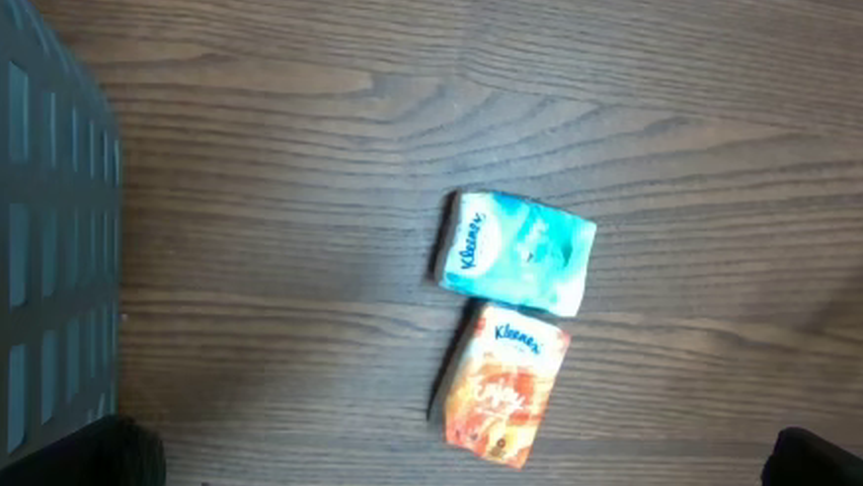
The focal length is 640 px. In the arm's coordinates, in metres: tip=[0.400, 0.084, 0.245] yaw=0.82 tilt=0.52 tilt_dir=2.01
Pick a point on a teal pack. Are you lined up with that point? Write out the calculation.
Teal pack: at (514, 257)
Where the gripper would land: (358, 301)
Offset right in the picture ~ 0.077 m
Offset up in the picture ~ 0.024 m
Picture right, in the arm's axes = (cos(yaw), sin(yaw)) = (cos(0.82), sin(0.82)) = (0.682, 0.731)
Picture up, in the arm's axes = (-sin(yaw), cos(yaw)) = (-0.731, 0.682)
Move = offset right * picture right + offset up * picture up = 0.077 * (0.682, 0.731) + 0.024 * (-0.731, 0.682) = (0.035, 0.073) m
Target = tip + move = (0.400, 0.084) + (0.035, 0.073) = (0.435, 0.157) m
Length of the move = sqrt(0.035**2 + 0.073**2) = 0.081 m
Lined up (within 0.02 m)? 0.081 >= 0.02, so no
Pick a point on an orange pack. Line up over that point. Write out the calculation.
Orange pack: at (500, 382)
Where the gripper would land: (358, 301)
Offset right in the picture ~ 0.072 m
Offset up in the picture ~ -0.039 m
Picture right, in the arm's axes = (cos(yaw), sin(yaw)) = (cos(0.82), sin(0.82)) = (0.682, 0.731)
Picture up, in the arm's axes = (-sin(yaw), cos(yaw)) = (-0.731, 0.682)
Move = offset right * picture right + offset up * picture up = 0.072 * (0.682, 0.731) + (-0.039) * (-0.731, 0.682) = (0.078, 0.026) m
Target = tip + move = (0.400, 0.084) + (0.078, 0.026) = (0.478, 0.110) m
Length of the move = sqrt(0.078**2 + 0.026**2) = 0.082 m
Lined up before the move (within 0.02 m)? 0.082 >= 0.02, so no
